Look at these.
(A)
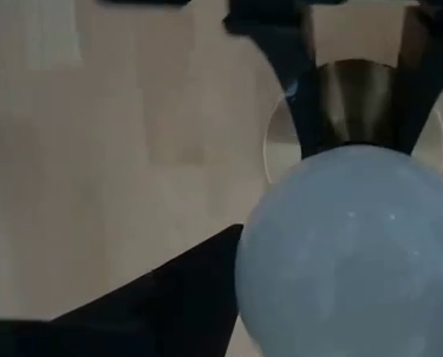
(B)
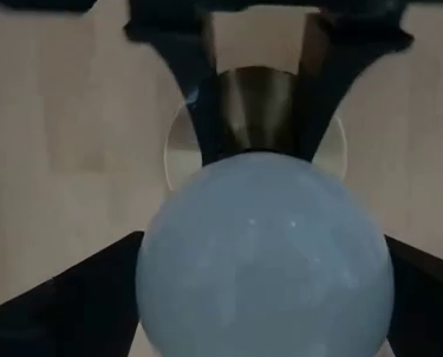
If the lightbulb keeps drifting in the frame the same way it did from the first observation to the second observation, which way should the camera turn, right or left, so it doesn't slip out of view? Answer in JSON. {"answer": "left"}
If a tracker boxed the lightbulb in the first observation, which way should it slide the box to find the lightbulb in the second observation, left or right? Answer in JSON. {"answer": "left"}
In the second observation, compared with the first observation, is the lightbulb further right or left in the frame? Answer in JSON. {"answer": "left"}
